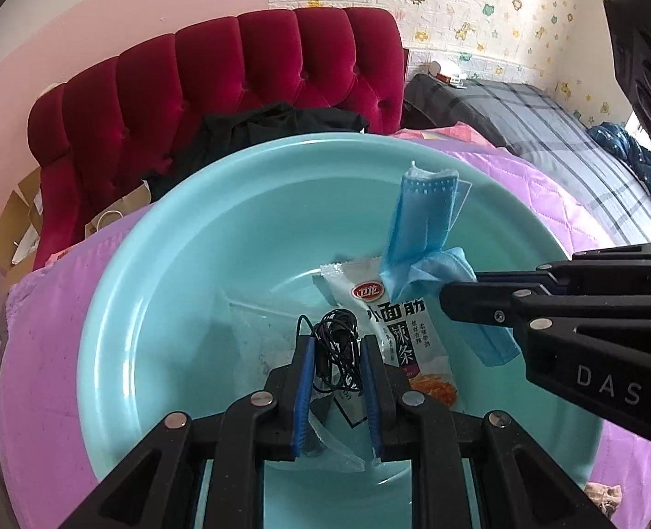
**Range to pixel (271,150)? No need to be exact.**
Around 0.17 m.

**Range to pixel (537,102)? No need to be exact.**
Around 1.03 m.

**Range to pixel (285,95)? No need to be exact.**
Around 0.72 m.

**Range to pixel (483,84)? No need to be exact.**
Around 0.99 m.

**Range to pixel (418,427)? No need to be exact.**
Around 0.07 m.

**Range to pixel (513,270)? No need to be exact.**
Around 0.15 m.

